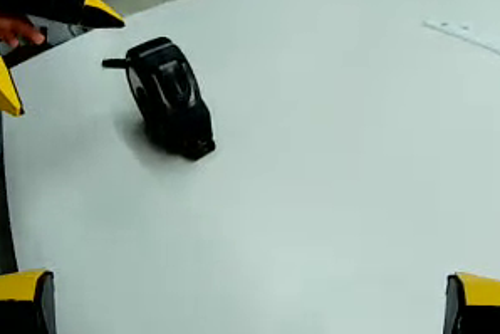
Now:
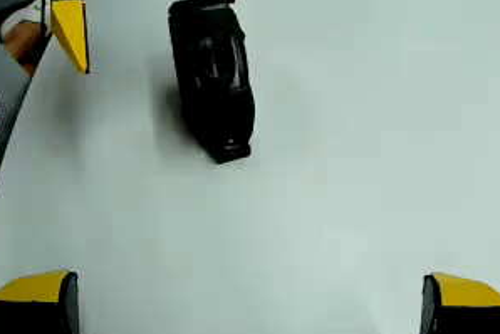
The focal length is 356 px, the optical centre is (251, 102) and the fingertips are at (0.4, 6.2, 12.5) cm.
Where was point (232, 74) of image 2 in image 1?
[189, 92]
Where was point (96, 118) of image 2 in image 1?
[82, 157]
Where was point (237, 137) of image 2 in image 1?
[204, 137]
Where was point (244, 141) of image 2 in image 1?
[209, 139]
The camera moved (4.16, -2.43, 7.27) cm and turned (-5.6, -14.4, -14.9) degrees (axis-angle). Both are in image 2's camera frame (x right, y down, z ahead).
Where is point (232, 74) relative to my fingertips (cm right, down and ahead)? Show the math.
Match in image 1: (189, 92)
Lens distortion: small
Corrected for the turn = (189, 92) rotated by (5.6, 14.4, 14.9) degrees = (287, 53)
Parallax in x = 287 − 232 = 55 px
Pixels from centre = 287 − 251 = 36 px
Depth = (focal length × move right − pixels from centre × move ahead) ÷ parallax = (356 × 4.16 − 36 × 7.27) ÷ 55 = (1480.96 − 261.72) ÷ 55 = 1219.24 ÷ 55 = 22.2 cm
Right of the camera = (x − centre x) × depth ÷ focal length = (232 − 251) × 22.2 ÷ 356 = -1.2 cm
Down from the camera = (y − centre y) × depth ÷ focal length = (74 − 102) × 22.2 ÷ 356 = -1.7 cm
Offset = (right, down, depth) − fingertips = (-1.2, -1.7, 22.2) − (0.4, 6.2, 12.5) = (-1.6, -7.9, 9.7) cm
Is that point where the fingertips would close? no
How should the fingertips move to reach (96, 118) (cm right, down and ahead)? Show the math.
Match in image 1: (82, 157)
Lens distortion: too large to triangulate
Depth by eye ≈ 26.9 cm
Right of the camera ≈ -12.6 cm
Down from the camera ≈ 1.3 cm
Offset = (right, down, depth) − fingertips = (-12.6, 1.3, 26.9) − (0.4, 6.2, 12.5) = (-13.0, -4.9, 14.4) cm
Is that point where the fingertips would close? no
